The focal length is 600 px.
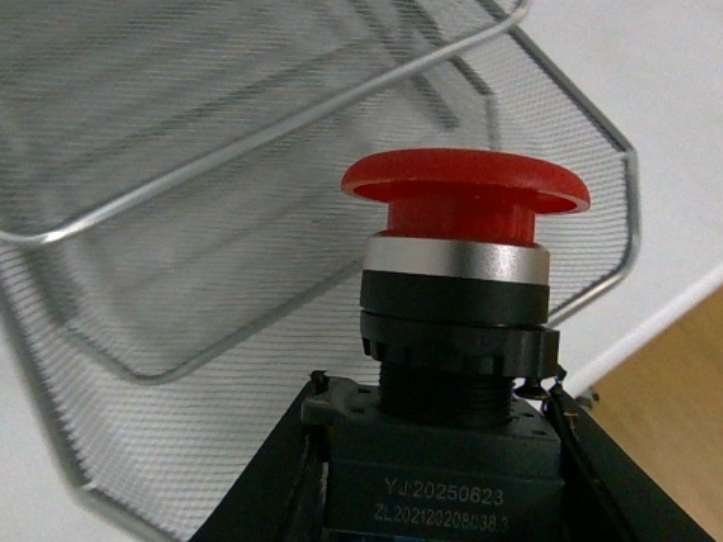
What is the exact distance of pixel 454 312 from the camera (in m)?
0.08

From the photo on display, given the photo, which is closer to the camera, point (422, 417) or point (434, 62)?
point (422, 417)

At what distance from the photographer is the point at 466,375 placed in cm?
8.3

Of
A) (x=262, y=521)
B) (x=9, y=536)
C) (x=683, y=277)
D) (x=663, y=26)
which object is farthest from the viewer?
(x=663, y=26)

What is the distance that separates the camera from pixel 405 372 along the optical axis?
86mm

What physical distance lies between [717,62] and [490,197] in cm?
47.4

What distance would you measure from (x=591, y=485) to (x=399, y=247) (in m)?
0.04

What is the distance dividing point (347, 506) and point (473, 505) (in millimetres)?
17

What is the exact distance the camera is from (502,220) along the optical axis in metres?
0.09

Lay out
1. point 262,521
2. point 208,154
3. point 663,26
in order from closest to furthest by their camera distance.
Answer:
point 262,521 < point 208,154 < point 663,26

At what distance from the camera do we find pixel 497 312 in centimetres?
8.3

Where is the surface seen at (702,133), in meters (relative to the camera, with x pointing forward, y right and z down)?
(0.421, 0.244, -0.099)

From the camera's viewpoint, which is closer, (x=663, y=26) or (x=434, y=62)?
(x=434, y=62)

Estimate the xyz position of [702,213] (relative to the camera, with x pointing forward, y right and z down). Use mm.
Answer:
(390, 225, -38)

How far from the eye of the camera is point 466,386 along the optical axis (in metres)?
0.08

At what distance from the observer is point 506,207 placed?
0.09 meters

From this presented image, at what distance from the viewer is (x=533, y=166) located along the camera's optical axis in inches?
3.23

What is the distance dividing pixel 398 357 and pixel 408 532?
2.3 centimetres

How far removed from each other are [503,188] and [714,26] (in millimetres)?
507

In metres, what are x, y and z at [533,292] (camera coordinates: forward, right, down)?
(0.086, 0.025, 0.003)

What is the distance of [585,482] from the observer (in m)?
0.07

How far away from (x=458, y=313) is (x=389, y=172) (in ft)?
0.07

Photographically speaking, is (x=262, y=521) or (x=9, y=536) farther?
(x=9, y=536)
